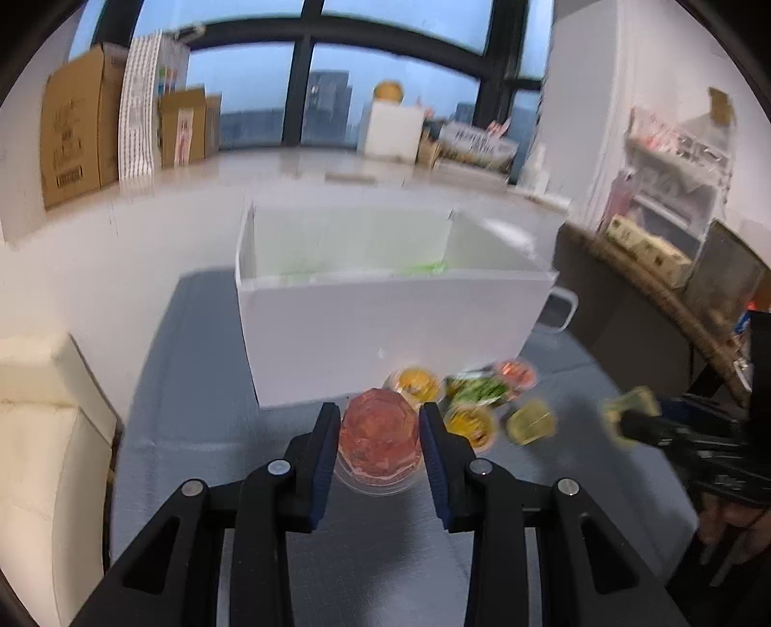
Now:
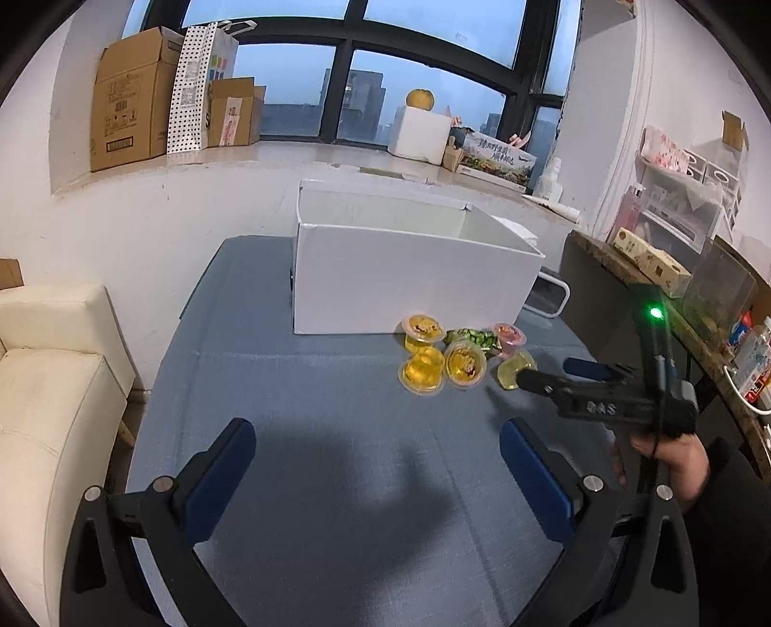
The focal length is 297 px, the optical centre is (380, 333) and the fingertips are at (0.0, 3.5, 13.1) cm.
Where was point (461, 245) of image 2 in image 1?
[449, 282]
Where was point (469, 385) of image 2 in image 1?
[480, 452]
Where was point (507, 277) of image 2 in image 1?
[512, 307]
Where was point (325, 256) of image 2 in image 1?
[279, 320]
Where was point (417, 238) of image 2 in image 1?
[388, 282]
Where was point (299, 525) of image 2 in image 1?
out of view
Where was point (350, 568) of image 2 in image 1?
out of view
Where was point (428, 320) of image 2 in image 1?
[422, 374]
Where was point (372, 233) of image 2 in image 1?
[328, 287]
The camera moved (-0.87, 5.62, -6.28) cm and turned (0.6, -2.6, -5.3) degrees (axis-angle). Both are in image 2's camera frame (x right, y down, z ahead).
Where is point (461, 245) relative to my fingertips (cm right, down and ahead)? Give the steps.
In image 1: (449, 282)
Lens distortion: too large to triangulate
Depth ≈ 27.2 cm
Right of the camera ≈ 7.9 cm
Down from the camera ≈ -8.6 cm
Offset = (right, down, depth) - fingertips = (7.9, -8.6, 27.2) - (0.0, 3.5, 13.1) = (7.9, -12.1, 14.1) cm
If I closed now, would that point be between the fingertips? no
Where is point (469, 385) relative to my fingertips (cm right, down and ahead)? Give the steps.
In image 1: (480, 452)
Lens distortion: too large to triangulate
Depth ≈ 28.2 cm
Right of the camera ≈ 8.9 cm
Down from the camera ≈ 5.1 cm
Offset = (right, down, depth) - fingertips = (8.9, 5.1, 28.2) - (0.0, 3.5, 13.1) = (8.9, 1.6, 15.1) cm
If I closed now, would that point be between the fingertips? no
